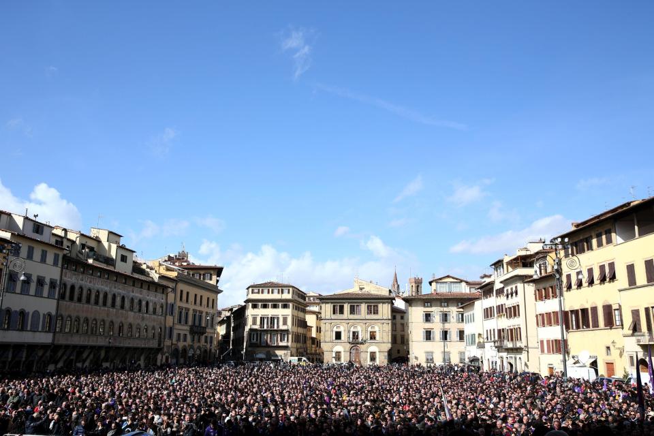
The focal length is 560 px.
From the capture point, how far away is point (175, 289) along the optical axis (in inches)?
2522

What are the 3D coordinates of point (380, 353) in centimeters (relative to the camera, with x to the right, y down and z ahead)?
(726, 1835, 7588)

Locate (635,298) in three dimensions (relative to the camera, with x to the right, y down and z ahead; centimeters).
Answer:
(1769, 459, 3209)

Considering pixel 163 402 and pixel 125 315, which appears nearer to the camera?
pixel 163 402

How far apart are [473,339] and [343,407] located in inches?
1955

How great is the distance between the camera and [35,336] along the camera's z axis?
4097 cm

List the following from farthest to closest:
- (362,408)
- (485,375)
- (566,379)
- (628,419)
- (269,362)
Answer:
1. (269,362)
2. (485,375)
3. (566,379)
4. (362,408)
5. (628,419)

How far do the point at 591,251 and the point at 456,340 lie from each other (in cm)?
3817

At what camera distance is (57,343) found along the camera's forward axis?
43375 millimetres

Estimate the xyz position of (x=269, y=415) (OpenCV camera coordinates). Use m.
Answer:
(-1.86, 6.38, 18.03)

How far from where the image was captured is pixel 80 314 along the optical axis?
1839 inches

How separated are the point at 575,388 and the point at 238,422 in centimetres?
1805

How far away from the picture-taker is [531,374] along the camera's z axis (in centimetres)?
3800

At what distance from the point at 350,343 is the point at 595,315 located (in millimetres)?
43506

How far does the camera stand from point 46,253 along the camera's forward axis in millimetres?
42156

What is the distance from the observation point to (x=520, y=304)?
49.9 m

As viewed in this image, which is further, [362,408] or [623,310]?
[623,310]

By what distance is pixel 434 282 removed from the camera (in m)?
77.4

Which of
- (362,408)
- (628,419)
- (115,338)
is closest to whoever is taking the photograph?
(628,419)

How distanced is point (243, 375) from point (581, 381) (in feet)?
68.8

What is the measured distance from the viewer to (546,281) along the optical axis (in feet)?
148

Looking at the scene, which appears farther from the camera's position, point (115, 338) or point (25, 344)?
point (115, 338)

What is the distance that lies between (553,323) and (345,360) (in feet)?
123
